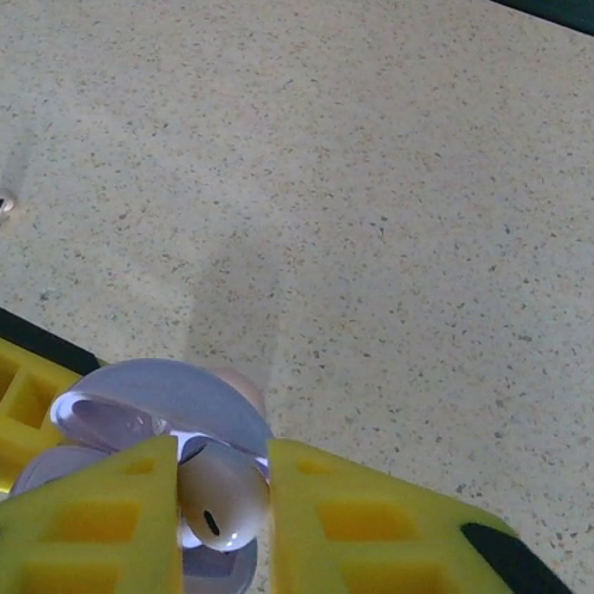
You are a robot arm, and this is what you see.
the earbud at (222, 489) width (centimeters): 1.5
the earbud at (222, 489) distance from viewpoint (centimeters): 9.0
